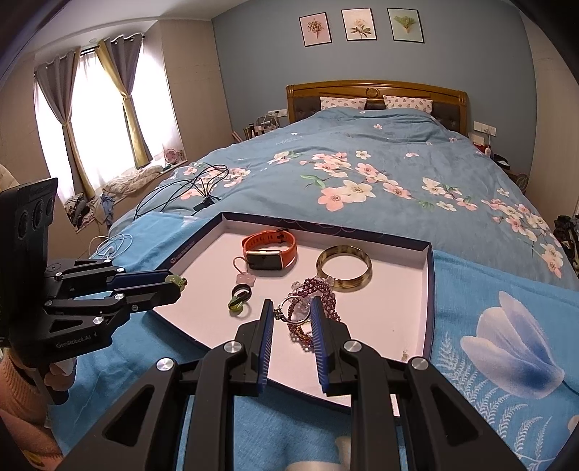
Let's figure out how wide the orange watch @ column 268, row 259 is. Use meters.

0.061

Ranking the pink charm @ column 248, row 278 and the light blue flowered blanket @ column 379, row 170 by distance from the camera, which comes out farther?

light blue flowered blanket

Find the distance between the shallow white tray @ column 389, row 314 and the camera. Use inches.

7.5

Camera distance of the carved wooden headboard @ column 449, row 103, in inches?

48.1

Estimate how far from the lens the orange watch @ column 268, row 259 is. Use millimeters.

249

